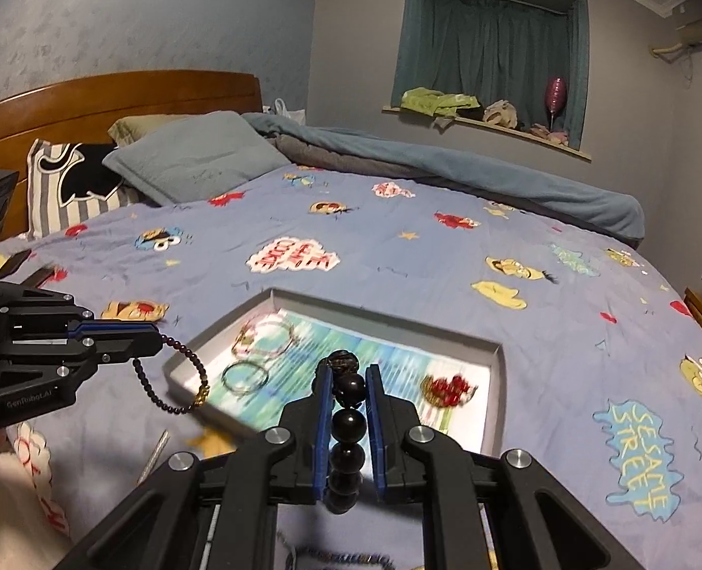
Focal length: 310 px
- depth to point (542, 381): 12 inches
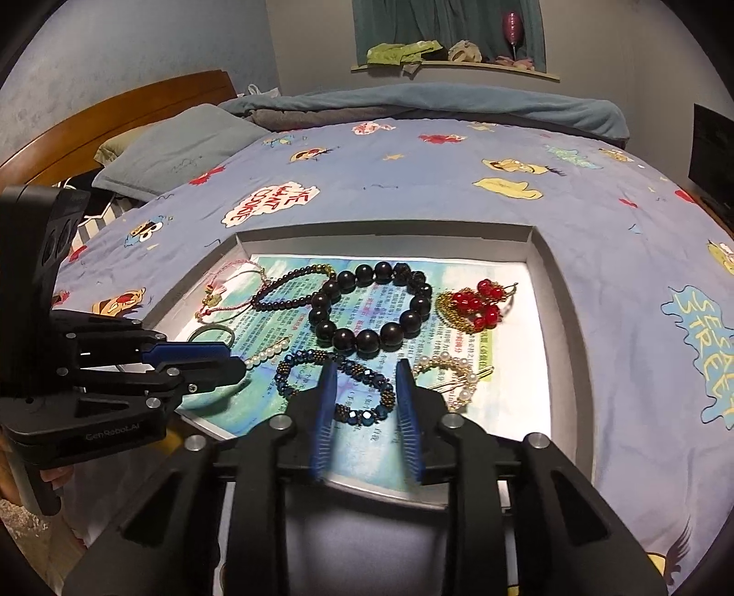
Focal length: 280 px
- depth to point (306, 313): 8 inches
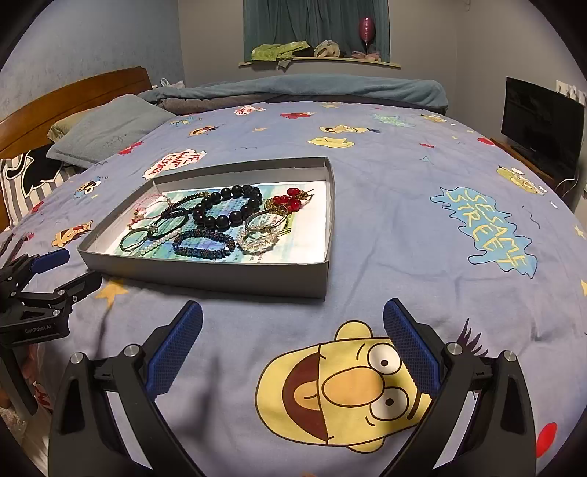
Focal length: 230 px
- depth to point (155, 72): 53 inches
